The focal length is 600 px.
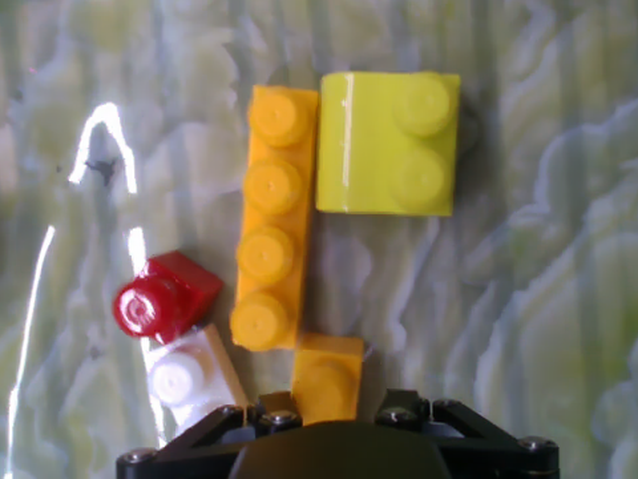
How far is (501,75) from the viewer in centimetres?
29.1

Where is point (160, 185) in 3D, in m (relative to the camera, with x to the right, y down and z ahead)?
(-0.081, -0.028, 0.312)

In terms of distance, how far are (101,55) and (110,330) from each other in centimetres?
14.1

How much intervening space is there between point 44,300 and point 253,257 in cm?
12.7

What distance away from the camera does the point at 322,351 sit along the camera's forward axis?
275 mm

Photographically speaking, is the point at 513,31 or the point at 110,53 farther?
the point at 110,53

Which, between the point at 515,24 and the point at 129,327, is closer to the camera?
the point at 129,327

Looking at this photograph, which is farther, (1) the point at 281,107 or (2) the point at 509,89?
(2) the point at 509,89

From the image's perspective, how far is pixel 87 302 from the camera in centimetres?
32.0

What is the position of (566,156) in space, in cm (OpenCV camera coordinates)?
(12.2, -4.1, 29.1)

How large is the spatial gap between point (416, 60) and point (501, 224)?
9.2 centimetres

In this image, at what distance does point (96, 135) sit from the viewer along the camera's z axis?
31.3 cm

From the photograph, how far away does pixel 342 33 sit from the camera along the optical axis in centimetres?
29.8

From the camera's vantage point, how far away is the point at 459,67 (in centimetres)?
29.3

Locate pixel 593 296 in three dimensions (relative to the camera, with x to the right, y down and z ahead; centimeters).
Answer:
(13.7, 2.8, 29.4)

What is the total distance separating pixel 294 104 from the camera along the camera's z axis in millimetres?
263

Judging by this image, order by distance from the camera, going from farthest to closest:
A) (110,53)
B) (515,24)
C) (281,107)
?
(110,53)
(515,24)
(281,107)

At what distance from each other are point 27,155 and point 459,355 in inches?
9.60

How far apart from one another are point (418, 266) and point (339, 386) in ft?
0.26

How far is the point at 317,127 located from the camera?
0.28 m

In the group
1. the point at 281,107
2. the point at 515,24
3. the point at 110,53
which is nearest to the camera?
the point at 281,107

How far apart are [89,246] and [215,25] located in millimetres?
130

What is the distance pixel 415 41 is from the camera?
0.966 feet
